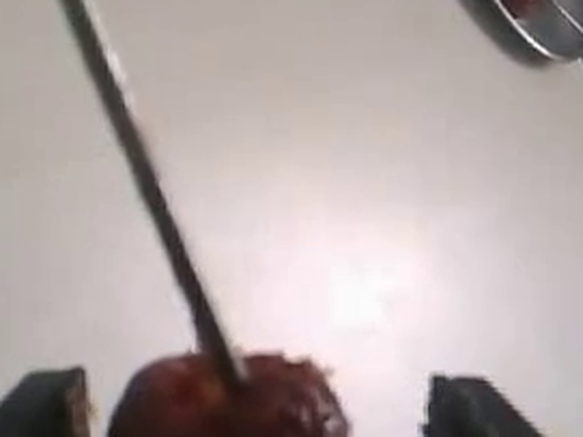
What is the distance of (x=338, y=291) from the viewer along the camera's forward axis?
486mm

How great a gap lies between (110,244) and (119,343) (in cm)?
3.7

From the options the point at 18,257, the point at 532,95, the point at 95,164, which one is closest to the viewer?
the point at 18,257

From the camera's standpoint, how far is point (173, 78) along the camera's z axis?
442mm

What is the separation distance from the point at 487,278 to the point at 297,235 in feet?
0.55

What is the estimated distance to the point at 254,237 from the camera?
0.45m

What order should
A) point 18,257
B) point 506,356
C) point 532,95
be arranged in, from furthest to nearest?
point 532,95
point 506,356
point 18,257

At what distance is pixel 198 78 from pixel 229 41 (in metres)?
0.03

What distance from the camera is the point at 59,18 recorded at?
401 millimetres

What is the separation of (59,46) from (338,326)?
177mm

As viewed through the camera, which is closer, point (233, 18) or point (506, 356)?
point (233, 18)

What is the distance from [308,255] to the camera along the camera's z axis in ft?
1.57

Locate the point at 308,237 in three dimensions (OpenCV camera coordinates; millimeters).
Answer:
(8, 9, 481)

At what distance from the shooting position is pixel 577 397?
638mm

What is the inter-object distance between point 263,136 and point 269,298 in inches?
3.03

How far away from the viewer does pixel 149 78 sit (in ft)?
1.41

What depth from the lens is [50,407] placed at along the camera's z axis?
10.6cm

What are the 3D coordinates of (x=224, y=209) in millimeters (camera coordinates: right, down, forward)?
(-28, -4, 441)

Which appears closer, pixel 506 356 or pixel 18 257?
pixel 18 257

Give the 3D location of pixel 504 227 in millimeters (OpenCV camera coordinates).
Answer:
(126, 5, 636)

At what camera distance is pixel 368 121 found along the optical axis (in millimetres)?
554

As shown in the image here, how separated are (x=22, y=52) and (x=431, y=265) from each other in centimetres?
25.9
